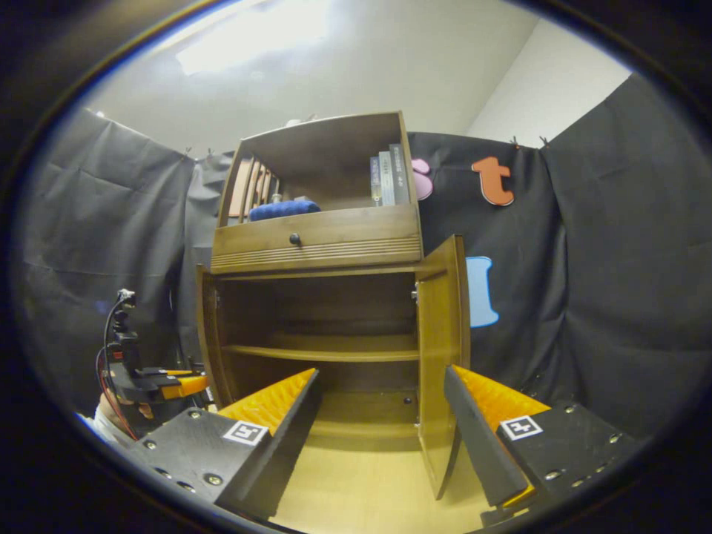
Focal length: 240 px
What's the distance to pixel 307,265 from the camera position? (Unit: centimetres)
53.0 cm.
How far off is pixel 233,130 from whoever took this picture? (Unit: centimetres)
161.4 cm.
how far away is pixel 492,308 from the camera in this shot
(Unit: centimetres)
82.2 cm.
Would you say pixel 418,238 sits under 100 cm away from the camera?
Yes.
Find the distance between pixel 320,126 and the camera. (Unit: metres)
0.709 m.
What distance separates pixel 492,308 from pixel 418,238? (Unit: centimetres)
57.1 cm.
